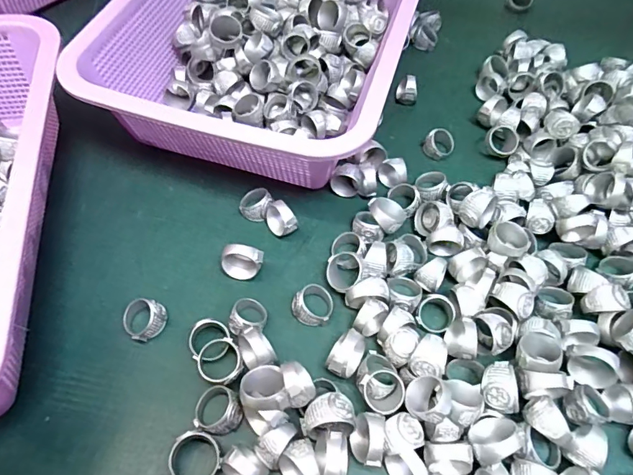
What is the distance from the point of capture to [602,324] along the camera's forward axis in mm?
289

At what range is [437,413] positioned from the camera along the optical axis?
0.794 ft

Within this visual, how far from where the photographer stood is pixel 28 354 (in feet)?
0.925

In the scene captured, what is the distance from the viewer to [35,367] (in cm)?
28.0

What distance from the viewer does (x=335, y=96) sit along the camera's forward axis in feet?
1.294

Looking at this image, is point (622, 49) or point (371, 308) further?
point (622, 49)

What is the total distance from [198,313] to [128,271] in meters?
0.061

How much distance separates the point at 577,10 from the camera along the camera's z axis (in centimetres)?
50.8

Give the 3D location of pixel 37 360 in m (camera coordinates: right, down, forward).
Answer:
(-0.173, 0.076, 0.282)

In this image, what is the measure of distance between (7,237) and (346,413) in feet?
0.660

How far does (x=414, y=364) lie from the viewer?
0.264 metres

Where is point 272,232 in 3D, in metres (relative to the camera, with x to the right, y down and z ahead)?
(-0.033, -0.004, 0.338)

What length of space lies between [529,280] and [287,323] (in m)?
0.162

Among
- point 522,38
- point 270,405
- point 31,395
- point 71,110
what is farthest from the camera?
point 522,38

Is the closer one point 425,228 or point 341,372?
point 341,372

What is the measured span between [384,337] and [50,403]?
203 mm

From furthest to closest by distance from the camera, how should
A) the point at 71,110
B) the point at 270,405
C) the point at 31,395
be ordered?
the point at 71,110, the point at 31,395, the point at 270,405

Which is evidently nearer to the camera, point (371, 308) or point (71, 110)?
point (371, 308)

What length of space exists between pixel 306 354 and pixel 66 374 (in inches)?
5.83

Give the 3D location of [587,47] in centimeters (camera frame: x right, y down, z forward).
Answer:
(27.6, -19.3, 46.3)

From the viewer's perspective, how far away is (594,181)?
1.101 feet

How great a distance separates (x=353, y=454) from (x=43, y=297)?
0.735 feet

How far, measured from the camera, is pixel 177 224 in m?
0.344
